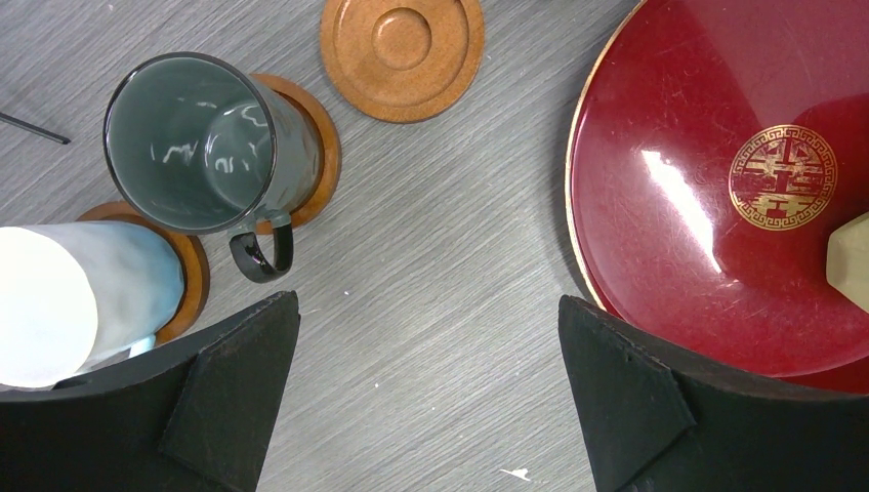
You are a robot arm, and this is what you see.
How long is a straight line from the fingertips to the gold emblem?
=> Approx. 28.7 cm.
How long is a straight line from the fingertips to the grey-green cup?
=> Approx. 22.4 cm.
